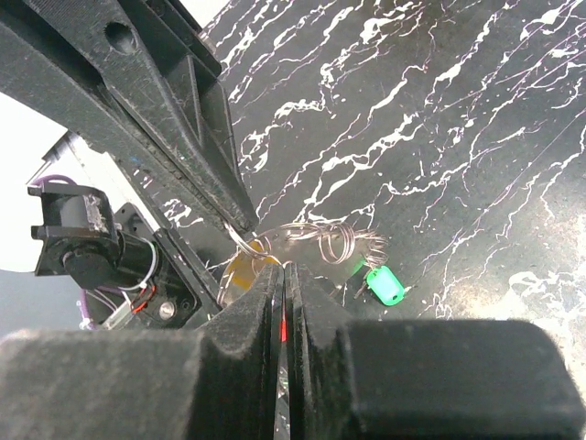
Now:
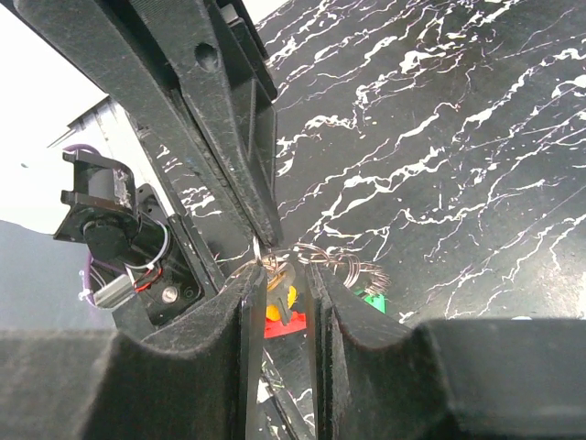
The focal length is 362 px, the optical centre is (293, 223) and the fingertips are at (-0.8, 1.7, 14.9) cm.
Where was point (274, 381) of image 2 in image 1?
[283, 379]
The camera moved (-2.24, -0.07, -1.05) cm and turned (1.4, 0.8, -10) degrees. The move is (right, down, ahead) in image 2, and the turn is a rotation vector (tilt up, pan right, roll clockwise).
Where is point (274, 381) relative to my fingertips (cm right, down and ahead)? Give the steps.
Same point in image 1: (283, 379)
Lens distortion: small
Without the rotation = (283, 379) rotated by (-1.4, -0.8, 10) degrees = (250, 385)
Shift in x = 250 − 274 = -24 px
Pixels from centre = 250 − 293 = -43 px
Depth = (focal length × move right − pixels from centre × move ahead) / shift = (362 × (-2.24) − (-43) × (-1.05)) / (-24) = (-810.88 − 45.15) / (-24) = -856.03 / (-24) = 35.7 cm
Right of the camera = (x − centre x) × depth / focal length = (274 − 293) × 35.7 / 362 = -1.9 cm
Down from the camera = (y − centre y) × depth / focal length = (381 − 223) × 35.7 / 362 = 15.6 cm
Offset = (right, down, depth) − fingertips = (-1.9, 15.6, 35.7) − (-0.8, 1.7, 14.9) = (-1.1, 13.9, 20.8) cm
Would the fingertips close on that exact spot? no
